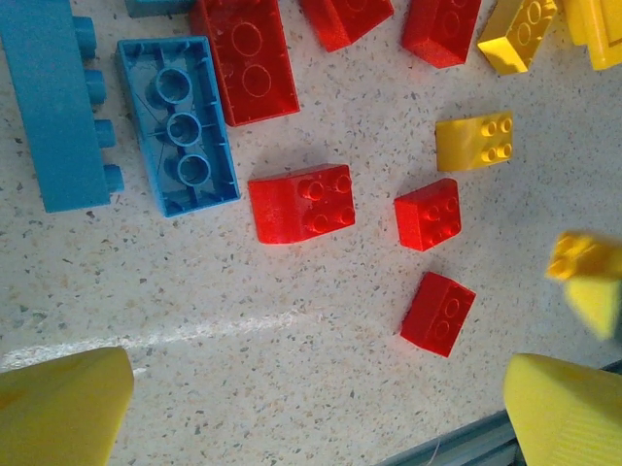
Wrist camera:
Listing them left to right as the camera sees them, which should I name first, the red lego @ (301, 204) or the long blue lego @ (46, 41)? Answer in JSON. Answer: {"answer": "the long blue lego"}
Which of the two gets the smaller horizontal pixel coordinate, the small yellow lego @ (478, 141) or the long blue lego @ (46, 41)? Answer in JSON. Answer: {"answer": "the long blue lego"}
Suppose something hits the red lego @ (301, 204) on the side opposite the small yellow lego @ (478, 141). Does the red lego @ (301, 204) move right or left in the image? Answer in JSON. Answer: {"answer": "right"}
